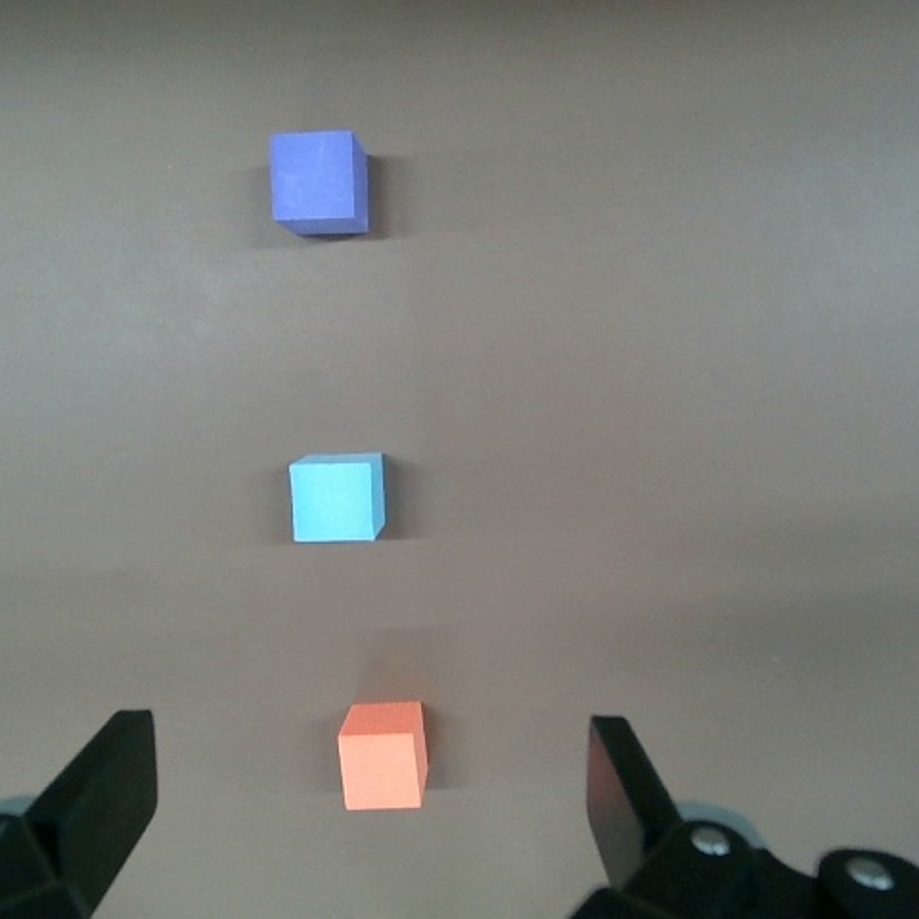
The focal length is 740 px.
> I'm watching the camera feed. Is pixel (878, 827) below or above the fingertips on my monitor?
below
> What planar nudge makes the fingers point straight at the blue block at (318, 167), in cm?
left by 6.2 cm, up by 22.4 cm
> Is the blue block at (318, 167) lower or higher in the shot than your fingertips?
higher
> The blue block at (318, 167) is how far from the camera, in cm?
51.8 cm
